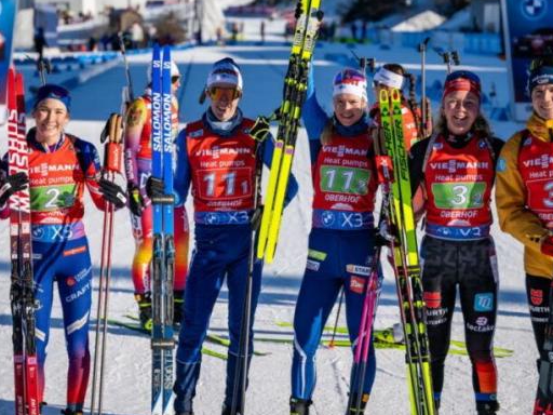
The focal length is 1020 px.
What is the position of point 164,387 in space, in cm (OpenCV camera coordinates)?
(-55, 88, 496)

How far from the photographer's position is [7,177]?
473cm

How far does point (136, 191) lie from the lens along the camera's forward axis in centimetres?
505

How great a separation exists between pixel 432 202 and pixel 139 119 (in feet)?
9.63

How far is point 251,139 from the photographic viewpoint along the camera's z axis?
17.4 feet

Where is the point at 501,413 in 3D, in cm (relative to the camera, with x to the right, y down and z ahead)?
(128, 117, 581)

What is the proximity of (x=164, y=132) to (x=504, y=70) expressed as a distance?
30574mm

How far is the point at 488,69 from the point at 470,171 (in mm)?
31510

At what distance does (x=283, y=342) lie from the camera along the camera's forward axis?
7260 mm

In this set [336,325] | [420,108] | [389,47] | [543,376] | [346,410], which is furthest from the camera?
[389,47]

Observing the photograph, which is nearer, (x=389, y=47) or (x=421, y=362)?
(x=421, y=362)

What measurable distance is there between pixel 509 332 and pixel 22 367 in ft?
13.0

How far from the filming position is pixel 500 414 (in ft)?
19.0

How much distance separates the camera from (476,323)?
492 cm

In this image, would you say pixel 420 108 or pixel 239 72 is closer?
pixel 239 72

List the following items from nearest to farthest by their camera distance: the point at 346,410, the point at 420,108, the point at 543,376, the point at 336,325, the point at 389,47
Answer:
1. the point at 543,376
2. the point at 346,410
3. the point at 336,325
4. the point at 420,108
5. the point at 389,47

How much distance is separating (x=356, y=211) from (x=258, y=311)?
301cm

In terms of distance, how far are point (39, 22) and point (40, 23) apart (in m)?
0.22

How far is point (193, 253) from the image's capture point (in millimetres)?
5385

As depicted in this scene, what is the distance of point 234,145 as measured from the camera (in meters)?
5.26

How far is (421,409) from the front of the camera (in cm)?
473

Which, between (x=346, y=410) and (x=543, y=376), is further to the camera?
(x=346, y=410)

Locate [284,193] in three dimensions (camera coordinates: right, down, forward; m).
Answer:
(0.04, -0.07, 5.03)
